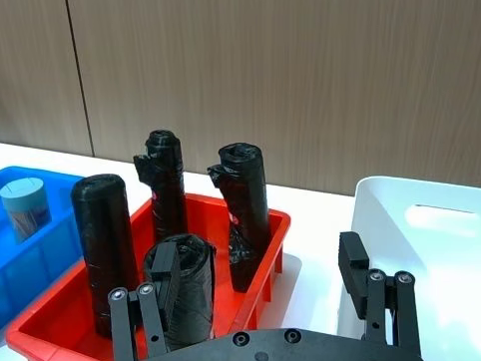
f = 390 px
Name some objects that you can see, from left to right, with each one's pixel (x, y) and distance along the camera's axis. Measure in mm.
1. light blue cylinder: [25, 200], 475 mm
2. black plastic bag roll: [99, 201], 328 mm
3. black plastic bag roll: [161, 168], 437 mm
4. black plastic bag roll: [192, 316], 247 mm
5. black plastic bag roll: [240, 175], 386 mm

